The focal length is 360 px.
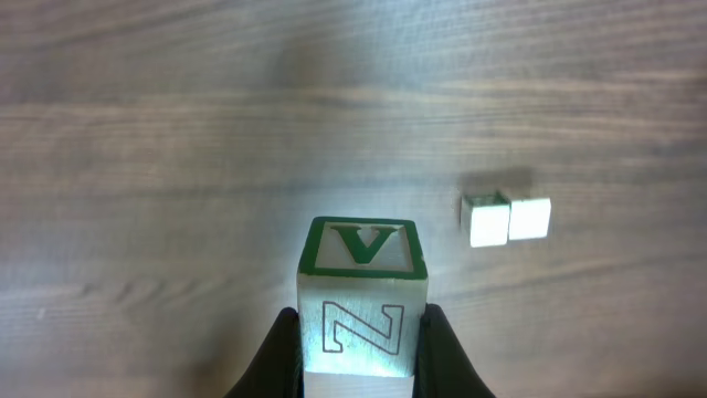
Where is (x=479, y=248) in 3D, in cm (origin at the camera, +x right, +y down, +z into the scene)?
(11.2, 4.3, 32.0)

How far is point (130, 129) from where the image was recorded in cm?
27.2

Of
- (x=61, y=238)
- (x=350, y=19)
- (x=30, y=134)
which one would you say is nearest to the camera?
(x=350, y=19)

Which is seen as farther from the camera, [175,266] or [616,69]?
[175,266]

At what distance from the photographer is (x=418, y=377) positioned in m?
0.062

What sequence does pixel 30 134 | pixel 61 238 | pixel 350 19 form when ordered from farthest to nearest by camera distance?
pixel 61 238
pixel 30 134
pixel 350 19

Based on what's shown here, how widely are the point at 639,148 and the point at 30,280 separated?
0.538m

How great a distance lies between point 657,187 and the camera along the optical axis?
0.300 meters

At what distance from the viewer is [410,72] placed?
0.850 ft

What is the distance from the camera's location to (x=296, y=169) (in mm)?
287

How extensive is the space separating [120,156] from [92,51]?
0.250 ft

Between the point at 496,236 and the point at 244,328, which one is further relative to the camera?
the point at 244,328

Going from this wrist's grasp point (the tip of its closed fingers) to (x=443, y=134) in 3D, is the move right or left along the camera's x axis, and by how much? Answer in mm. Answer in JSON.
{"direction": "right", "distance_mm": 70}

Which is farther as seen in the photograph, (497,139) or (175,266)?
(175,266)

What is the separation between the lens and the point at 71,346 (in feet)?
1.170

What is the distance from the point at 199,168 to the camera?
28.5 centimetres

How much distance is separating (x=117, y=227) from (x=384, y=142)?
0.238 meters

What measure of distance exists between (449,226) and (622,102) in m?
0.161

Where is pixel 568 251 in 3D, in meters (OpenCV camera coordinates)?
(0.194, 0.047, 0.324)

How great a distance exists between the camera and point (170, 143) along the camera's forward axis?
276 mm

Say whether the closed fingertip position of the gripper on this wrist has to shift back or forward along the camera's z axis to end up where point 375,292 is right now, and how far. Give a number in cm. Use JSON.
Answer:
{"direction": "back", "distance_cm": 1.9}

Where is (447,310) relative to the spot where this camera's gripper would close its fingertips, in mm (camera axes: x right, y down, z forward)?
(92, 73, 253)

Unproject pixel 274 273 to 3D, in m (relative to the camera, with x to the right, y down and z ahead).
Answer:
(-0.073, 0.067, 0.327)

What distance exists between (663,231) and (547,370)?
0.600 ft

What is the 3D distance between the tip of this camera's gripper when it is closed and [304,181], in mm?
206

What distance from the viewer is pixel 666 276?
0.337 m

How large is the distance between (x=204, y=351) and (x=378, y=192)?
0.798ft
